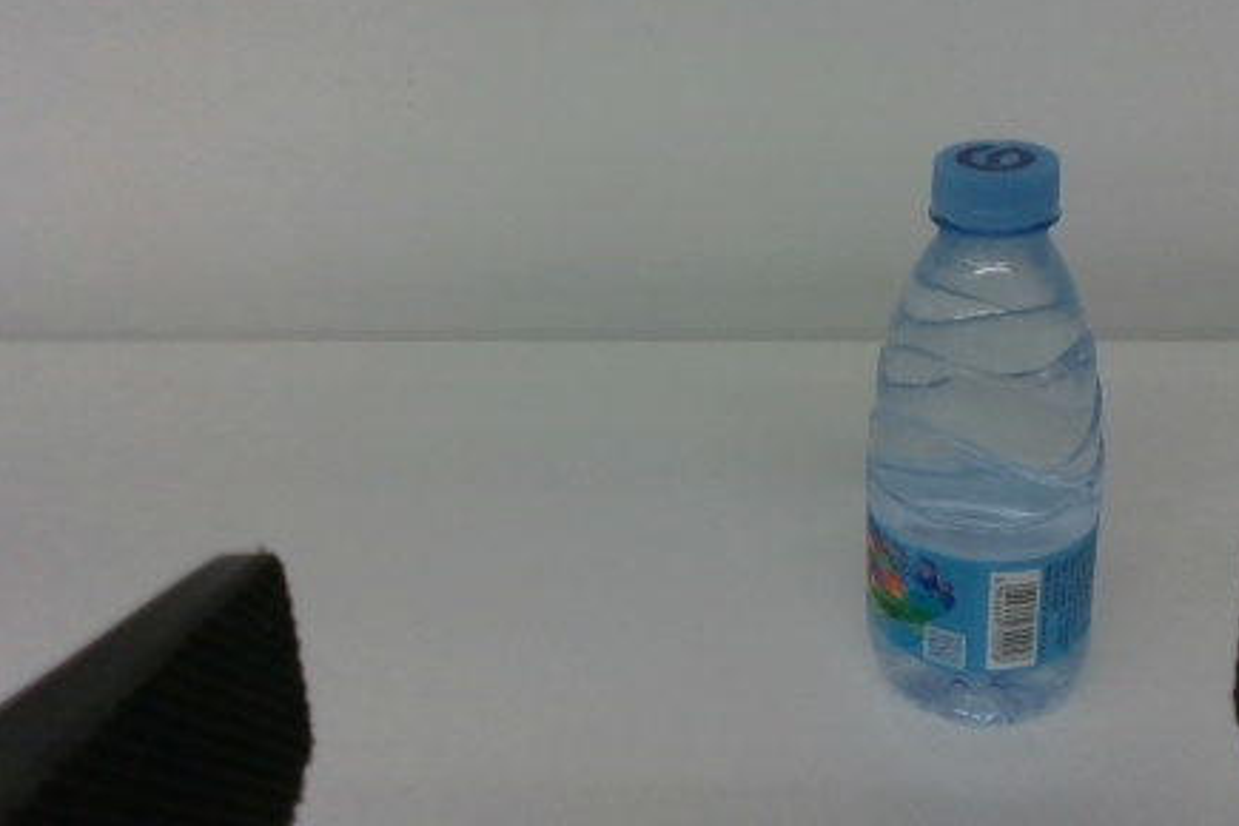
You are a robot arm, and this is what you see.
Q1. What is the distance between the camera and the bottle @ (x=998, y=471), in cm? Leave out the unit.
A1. 33.9

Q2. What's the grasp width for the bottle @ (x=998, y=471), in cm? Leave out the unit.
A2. 6.2

